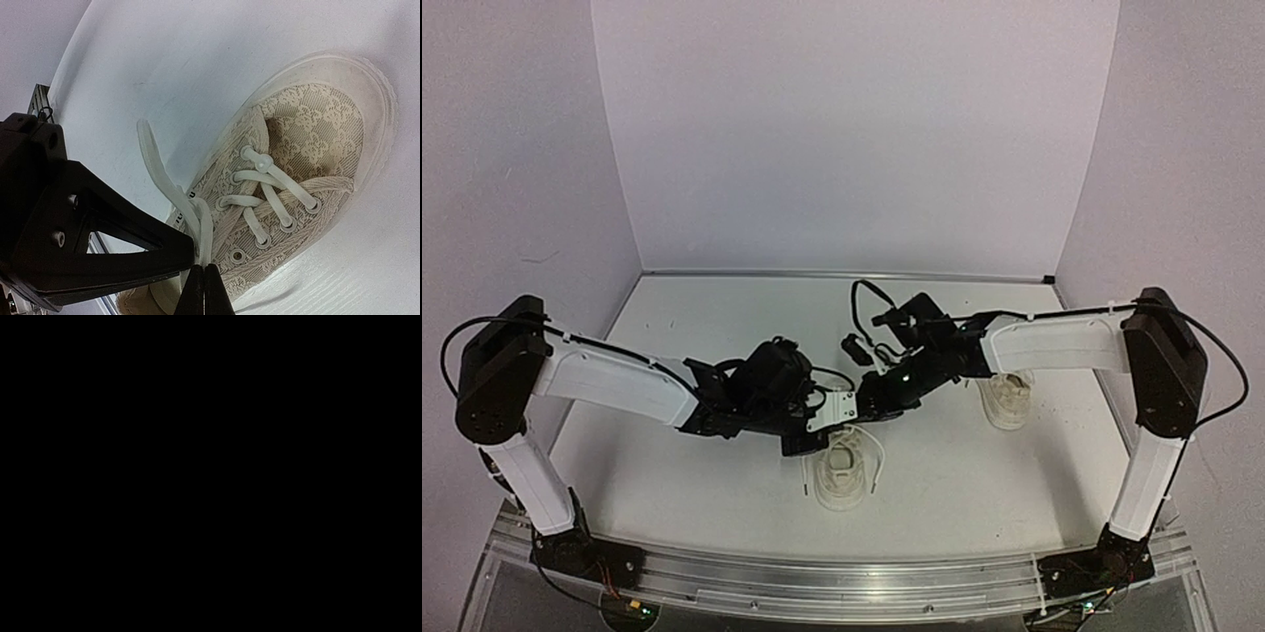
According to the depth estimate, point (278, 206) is 10.7 centimetres from the camera.
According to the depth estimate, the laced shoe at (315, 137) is 11.7 centimetres from the camera.
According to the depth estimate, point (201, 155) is 20.3 centimetres from the camera.
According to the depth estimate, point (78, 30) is 40.4 centimetres from the camera.
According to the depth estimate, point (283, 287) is 15.4 centimetres from the camera.
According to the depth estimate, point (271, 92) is 12.0 centimetres from the camera.
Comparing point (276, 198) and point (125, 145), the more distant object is point (125, 145).
